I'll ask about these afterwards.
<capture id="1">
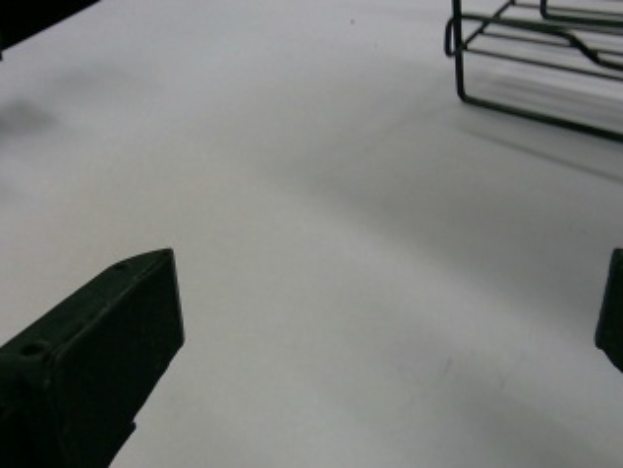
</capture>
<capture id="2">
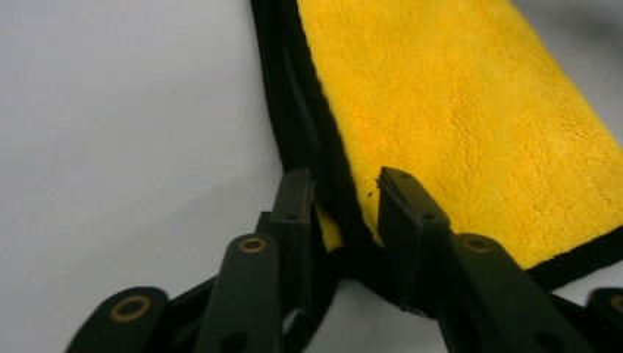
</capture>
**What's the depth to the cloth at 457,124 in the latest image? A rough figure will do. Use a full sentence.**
The depth of the cloth at 457,124 in the latest image is 5 inches.

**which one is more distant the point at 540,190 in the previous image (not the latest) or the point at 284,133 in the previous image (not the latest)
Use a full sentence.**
Of the point at 540,190 in the previous image (not the latest) and the point at 284,133 in the previous image (not the latest), the one with the larger depth is the point at 284,133 in the previous image (not the latest).

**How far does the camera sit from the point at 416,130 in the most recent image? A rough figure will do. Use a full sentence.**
The range from the camera to the point at 416,130 in the most recent image is 5 inches.

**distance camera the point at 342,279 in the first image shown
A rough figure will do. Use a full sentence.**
From the lens, the point at 342,279 in the first image shown is about 7 inches away.

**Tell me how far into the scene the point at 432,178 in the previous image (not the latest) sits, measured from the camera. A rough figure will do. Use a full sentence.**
The point at 432,178 in the previous image (not the latest) sits 8 inches from the camera.

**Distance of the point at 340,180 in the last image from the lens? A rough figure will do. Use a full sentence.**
Seen from the camera, the point at 340,180 in the last image lies at a depth of 4 inches.

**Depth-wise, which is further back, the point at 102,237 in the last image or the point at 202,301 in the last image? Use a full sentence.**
Checking the point at 102,237 in the last image against the point at 202,301 in the last image, the farther from the camera turns out to be the point at 102,237 in the last image.

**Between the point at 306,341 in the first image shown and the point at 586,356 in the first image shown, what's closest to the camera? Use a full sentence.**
Looking at the point at 306,341 in the first image shown and the point at 586,356 in the first image shown, what sits nearer the lens is the point at 586,356 in the first image shown.

